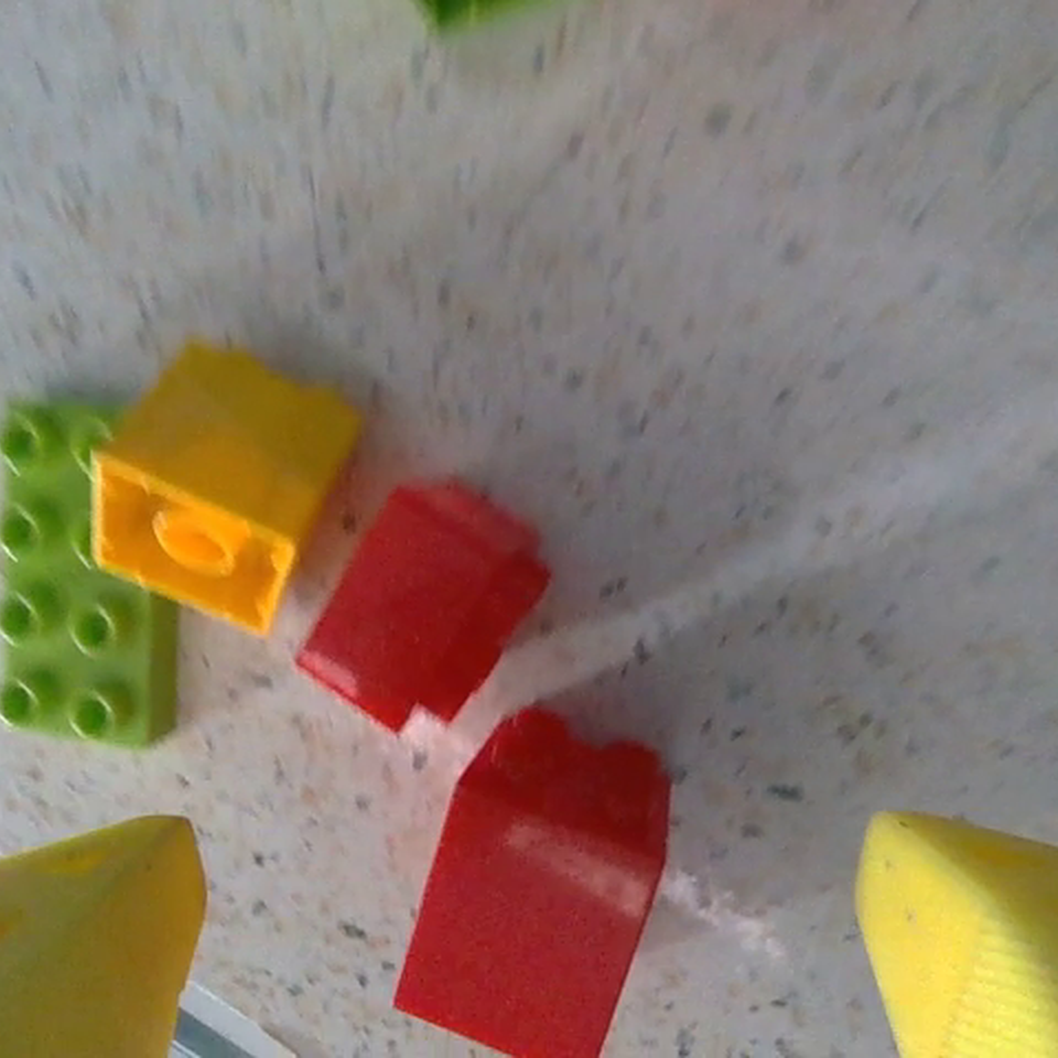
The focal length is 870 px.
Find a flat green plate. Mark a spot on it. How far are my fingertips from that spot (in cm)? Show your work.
Where the fingertips would meet: at (527, 858), depth ≈ 9.3 cm
Flat green plate: at (82, 574), depth ≈ 15.7 cm
Forward = object depth - fingertip depth = 15.7 - 9.3 = 6.4 cm
Right of the fingertips ≈ -8.0 cm
Down from the fingertips ≈ -2.8 cm
Distance = sqrt(forward^2 + right^2 + down^2) = sqrt(6.4^2 + (-8.0)^2 + (-2.8)^2) = 10.6 cm
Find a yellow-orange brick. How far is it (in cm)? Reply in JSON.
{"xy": [225, 486], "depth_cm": 12.6}
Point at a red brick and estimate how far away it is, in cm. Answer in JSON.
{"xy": [534, 893], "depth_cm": 12.1}
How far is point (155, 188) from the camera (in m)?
0.157
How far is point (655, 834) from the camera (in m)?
0.123
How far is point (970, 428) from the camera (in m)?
0.134
